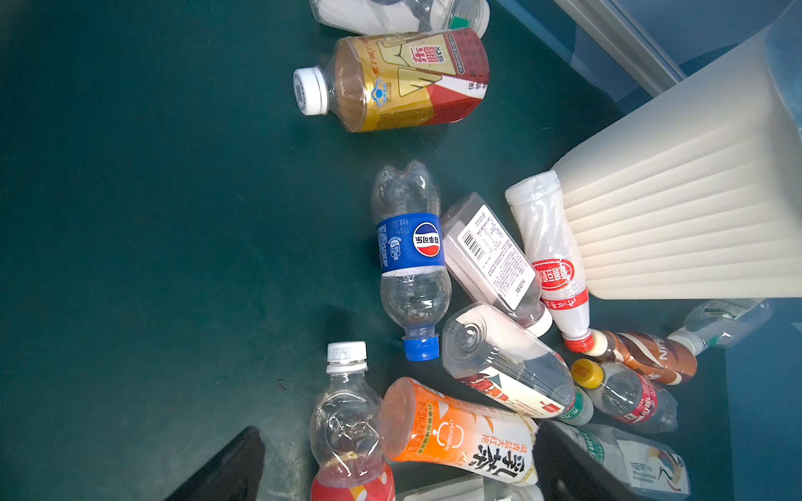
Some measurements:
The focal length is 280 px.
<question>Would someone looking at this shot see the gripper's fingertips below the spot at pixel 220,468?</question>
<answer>no</answer>
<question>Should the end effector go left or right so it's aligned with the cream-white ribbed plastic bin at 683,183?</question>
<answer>right</answer>
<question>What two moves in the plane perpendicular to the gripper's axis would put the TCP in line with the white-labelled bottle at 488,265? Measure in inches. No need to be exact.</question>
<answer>right 4; down 1</answer>
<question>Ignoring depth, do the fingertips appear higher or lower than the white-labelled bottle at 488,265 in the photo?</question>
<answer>lower</answer>
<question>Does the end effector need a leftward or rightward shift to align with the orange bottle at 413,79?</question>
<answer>right</answer>
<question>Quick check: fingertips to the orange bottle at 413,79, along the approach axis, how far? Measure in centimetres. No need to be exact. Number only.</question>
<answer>22</answer>
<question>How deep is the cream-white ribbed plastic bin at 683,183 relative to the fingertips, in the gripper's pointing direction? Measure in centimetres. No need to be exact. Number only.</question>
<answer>19</answer>
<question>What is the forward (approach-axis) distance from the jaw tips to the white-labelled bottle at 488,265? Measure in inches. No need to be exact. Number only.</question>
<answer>7</answer>
